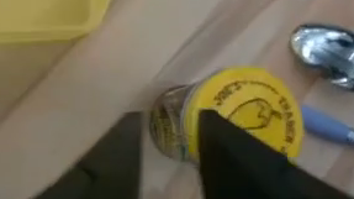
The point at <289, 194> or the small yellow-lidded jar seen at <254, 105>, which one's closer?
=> In the depth comparison of the small yellow-lidded jar seen at <254, 105> and the point at <289, 194>, the closer one is the point at <289, 194>.
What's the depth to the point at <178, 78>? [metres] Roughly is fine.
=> The point at <178, 78> is at a depth of 0.27 metres.
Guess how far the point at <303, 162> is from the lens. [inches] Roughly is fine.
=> The point at <303, 162> appears at a camera distance of 11 inches.
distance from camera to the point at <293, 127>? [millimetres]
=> The point at <293, 127> lies at roughly 169 millimetres from the camera.
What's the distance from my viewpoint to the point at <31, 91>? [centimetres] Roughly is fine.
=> Seen from the camera, the point at <31, 91> lies at a depth of 25 centimetres.
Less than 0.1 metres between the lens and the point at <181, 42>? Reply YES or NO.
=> NO
